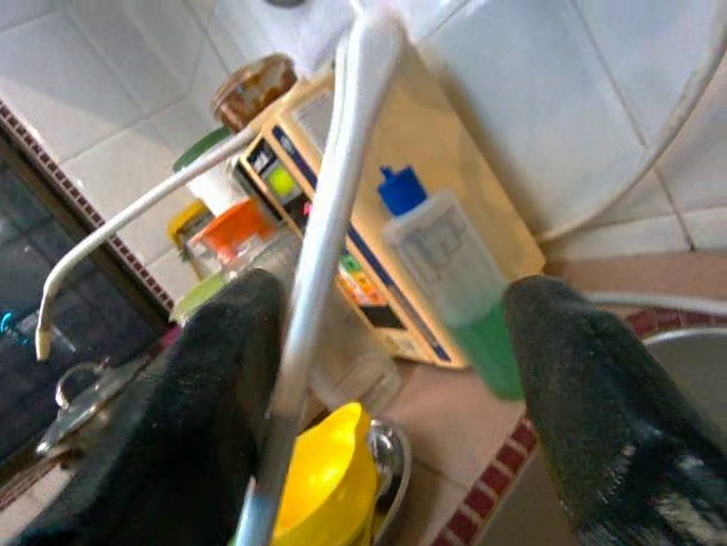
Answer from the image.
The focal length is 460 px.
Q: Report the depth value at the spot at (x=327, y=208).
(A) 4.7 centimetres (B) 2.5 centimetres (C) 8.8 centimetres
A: C
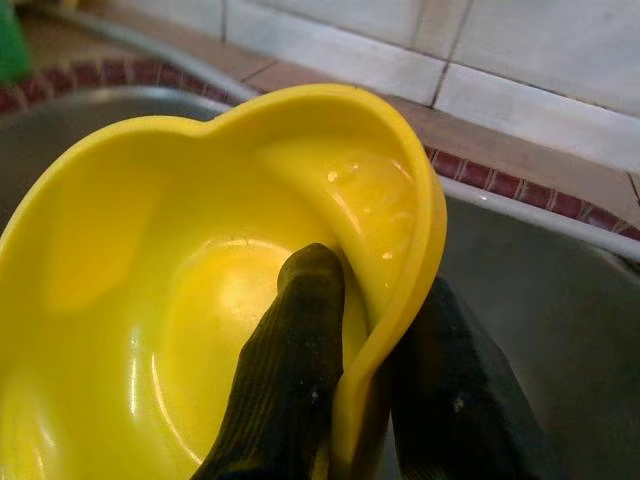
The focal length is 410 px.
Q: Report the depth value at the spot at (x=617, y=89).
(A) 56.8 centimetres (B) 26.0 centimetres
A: B
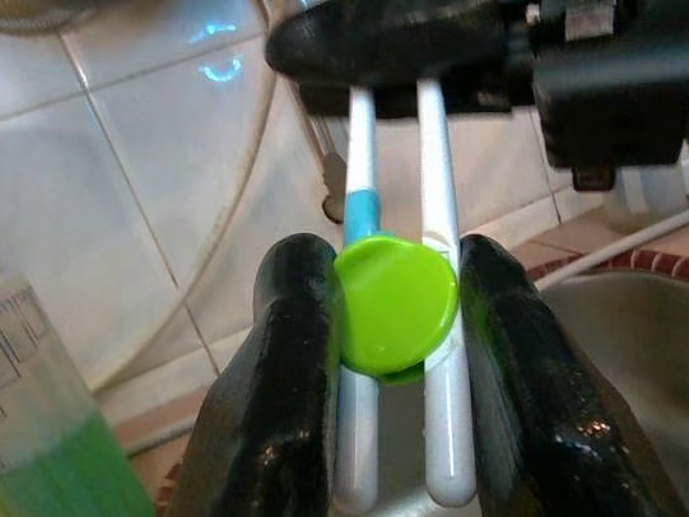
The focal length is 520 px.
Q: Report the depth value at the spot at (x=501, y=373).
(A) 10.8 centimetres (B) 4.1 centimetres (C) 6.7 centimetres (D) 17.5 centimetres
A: C
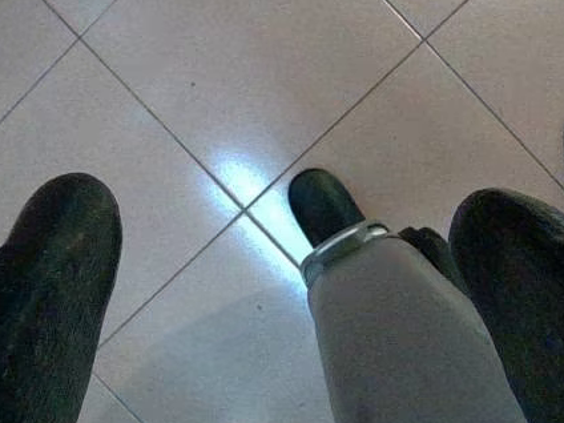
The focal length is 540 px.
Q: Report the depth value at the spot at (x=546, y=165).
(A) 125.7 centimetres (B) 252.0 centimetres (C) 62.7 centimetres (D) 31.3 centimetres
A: C
